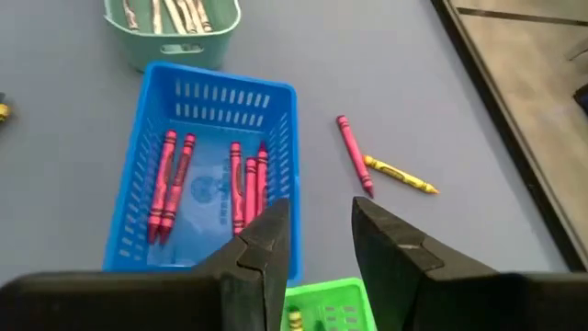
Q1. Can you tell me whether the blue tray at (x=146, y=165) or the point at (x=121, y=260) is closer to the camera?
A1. The point at (x=121, y=260)

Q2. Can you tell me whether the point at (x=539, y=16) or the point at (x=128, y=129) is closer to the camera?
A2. The point at (x=128, y=129)

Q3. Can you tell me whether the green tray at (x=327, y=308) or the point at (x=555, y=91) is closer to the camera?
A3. The green tray at (x=327, y=308)

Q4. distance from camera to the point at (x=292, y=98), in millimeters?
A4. About 235 mm

